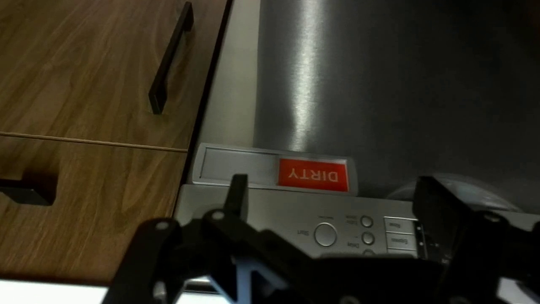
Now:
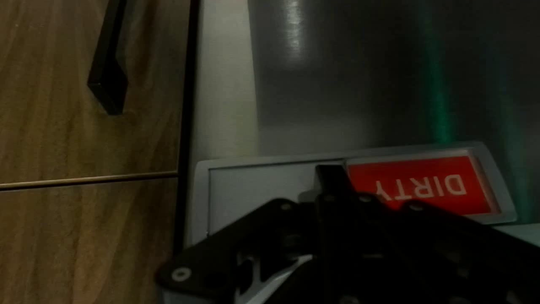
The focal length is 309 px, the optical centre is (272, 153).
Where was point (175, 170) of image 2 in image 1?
[186, 149]
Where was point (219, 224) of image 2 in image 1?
[207, 176]
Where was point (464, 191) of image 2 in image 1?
[336, 180]
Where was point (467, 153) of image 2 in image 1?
[345, 162]
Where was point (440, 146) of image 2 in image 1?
[331, 157]
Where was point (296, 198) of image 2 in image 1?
[249, 168]
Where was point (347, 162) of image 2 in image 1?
[279, 156]
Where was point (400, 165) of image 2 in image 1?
[307, 162]
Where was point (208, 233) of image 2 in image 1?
[201, 176]
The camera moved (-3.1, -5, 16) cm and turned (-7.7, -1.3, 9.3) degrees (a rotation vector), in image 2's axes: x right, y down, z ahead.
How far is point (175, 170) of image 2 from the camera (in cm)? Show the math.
Same point in image 1: (186, 149)
Lens distortion: small
With the camera's turn undone = (186, 149) rotated by (7.7, 1.3, -9.3) degrees = (190, 121)
Shift in y = 121 - 170 = -49 px
Pixels from centre = 121 - 153 = -32 px
Depth = (focal length * move down - pixels from centre * move ahead) / shift = (309 * (-5) - (-32) * 16) / (-49) = (-1545 - (-512)) / (-49) = -1033 / (-49) = 21.1 cm
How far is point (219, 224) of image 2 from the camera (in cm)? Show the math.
Same point in image 1: (207, 176)
Lens distortion: small
With the camera's turn undone = (207, 176) rotated by (7.7, 1.3, -9.3) degrees = (216, 144)
Shift in y = 144 - 224 = -80 px
Pixels from centre = 144 - 153 = -9 px
Depth = (focal length * move down - pixels from centre * move ahead) / shift = (309 * (-5) - (-9) * 16) / (-80) = (-1545 - (-144)) / (-80) = -1401 / (-80) = 17.5 cm
